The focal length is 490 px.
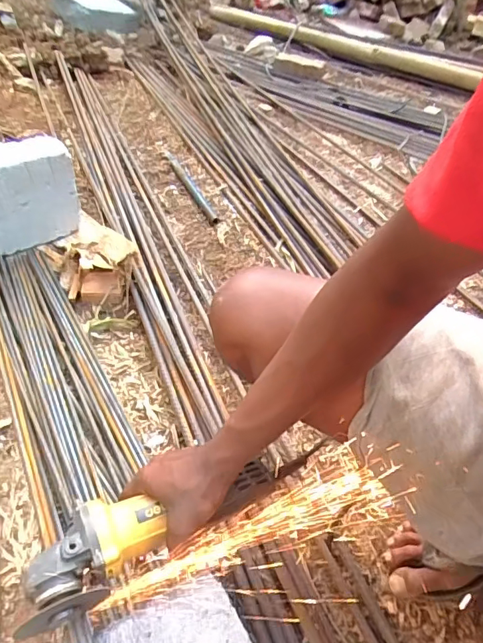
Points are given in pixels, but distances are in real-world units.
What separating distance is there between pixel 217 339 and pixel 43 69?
7.170 ft

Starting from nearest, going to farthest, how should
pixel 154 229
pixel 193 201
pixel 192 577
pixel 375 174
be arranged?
pixel 192 577, pixel 154 229, pixel 193 201, pixel 375 174

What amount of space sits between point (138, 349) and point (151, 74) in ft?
6.422

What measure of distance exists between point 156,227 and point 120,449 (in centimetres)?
62.9

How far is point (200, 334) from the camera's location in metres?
0.944

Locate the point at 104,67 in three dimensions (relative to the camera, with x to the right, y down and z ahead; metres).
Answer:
(-0.639, -1.183, 2.267)

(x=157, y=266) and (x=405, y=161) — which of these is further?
(x=405, y=161)

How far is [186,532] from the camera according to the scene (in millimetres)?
489

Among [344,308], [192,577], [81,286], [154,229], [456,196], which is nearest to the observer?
[456,196]

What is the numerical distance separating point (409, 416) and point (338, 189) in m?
1.066

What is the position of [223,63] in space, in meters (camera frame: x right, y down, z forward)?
(-0.086, -1.262, 2.375)

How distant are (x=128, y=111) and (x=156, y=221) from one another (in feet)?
2.903

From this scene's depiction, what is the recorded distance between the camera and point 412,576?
0.608 meters

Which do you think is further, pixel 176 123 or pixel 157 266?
pixel 176 123

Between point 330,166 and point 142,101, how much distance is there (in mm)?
915

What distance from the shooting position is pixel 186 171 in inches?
58.52

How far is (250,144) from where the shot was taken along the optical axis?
158.0cm

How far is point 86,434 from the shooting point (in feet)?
2.519

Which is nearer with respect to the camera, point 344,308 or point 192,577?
point 344,308

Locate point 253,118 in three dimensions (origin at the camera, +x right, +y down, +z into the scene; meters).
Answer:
(0.045, -0.746, 1.789)

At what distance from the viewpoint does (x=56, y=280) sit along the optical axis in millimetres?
1044

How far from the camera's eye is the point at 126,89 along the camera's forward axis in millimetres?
2130

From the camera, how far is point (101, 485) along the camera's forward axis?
2.305 feet
